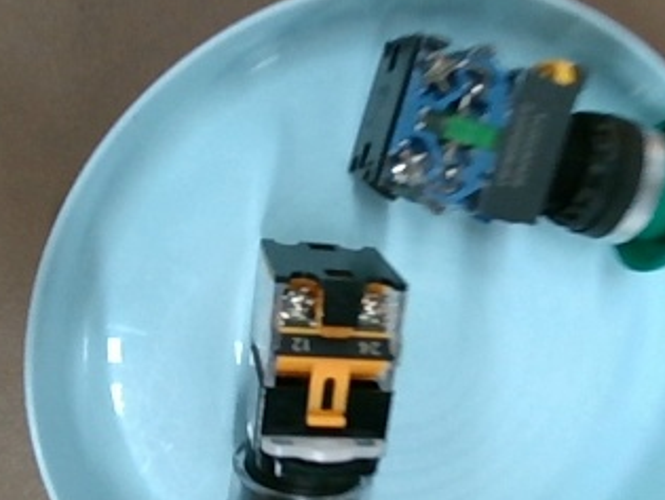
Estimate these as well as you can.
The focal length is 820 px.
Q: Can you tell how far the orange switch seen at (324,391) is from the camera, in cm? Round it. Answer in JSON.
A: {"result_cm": 17}
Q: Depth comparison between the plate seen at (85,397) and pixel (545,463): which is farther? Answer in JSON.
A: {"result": "pixel (545,463)"}
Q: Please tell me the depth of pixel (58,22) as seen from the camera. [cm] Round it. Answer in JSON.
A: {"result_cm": 18}
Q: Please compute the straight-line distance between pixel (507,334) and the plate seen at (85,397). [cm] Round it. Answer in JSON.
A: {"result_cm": 11}
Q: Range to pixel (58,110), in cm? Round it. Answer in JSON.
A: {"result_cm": 19}
